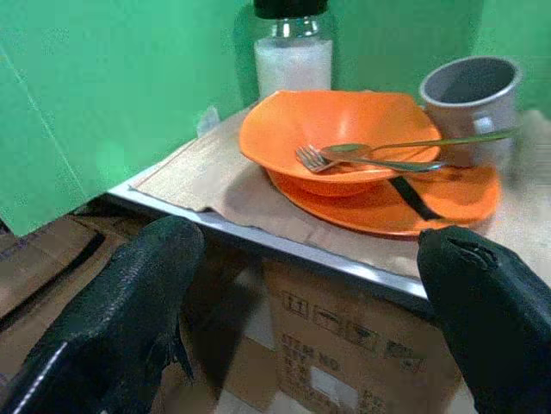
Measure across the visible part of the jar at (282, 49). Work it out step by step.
Physical size ~ 10.3 cm
Edges: (254, 49), (331, 49)
Size in pixels = 331 - 254 = 77 px
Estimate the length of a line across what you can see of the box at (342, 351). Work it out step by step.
Physical size ~ 31.9 cm
Edges: (273, 329), (456, 389)
Size in pixels = sqrt((456 - 273)**2 + (389 - 329)**2) = 193 px
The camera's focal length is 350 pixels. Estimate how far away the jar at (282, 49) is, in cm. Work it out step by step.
Depth = focal length * physical size / size in pixels = 350 * 10.3 / 77 = 46.8 cm
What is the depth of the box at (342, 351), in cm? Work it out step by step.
Depth = focal length * physical size / size in pixels = 350 * 31.9 / 193 = 57.8 cm
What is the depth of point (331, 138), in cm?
38.7
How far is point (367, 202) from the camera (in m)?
0.32
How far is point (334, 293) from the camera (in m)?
0.49
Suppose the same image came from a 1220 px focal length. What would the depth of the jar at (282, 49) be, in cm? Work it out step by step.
Depth = focal length * physical size / size in pixels = 1220 * 10.3 / 77 = 163.2 cm
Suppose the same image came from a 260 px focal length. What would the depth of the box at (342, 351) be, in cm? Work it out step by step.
Depth = focal length * physical size / size in pixels = 260 * 31.9 / 193 = 43.0 cm
